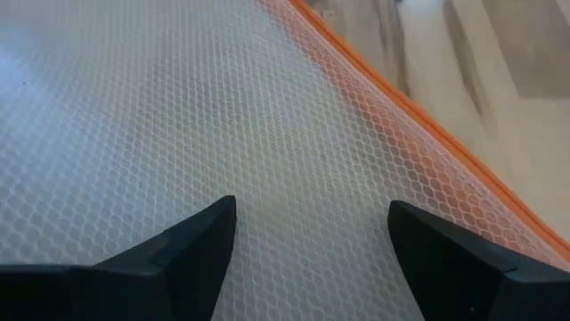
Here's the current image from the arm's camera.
Input: I'd like the distance from the camera to the surface at 94,110. [inches] Reply in plain English.
Output: Around 5.1 inches.
Input: Give the depth of the surface at 196,44 relative to the camera. [inches] Reply in plain English.
Output: Somewhere near 5.8 inches.
Input: Depth comparison between the surface at 250,201 and the surface at 411,62: which is farther? Reply in plain English.
Output: The surface at 411,62 is further away.
Input: From this vantage point, how far off is the surface at 111,24, in inches? Reply in plain English.
Output: Roughly 5.9 inches from the viewpoint.
Input: Quick one: depth of the surface at 180,266, in inches? Reply in plain English.
Output: The surface at 180,266 sits about 2.6 inches away.
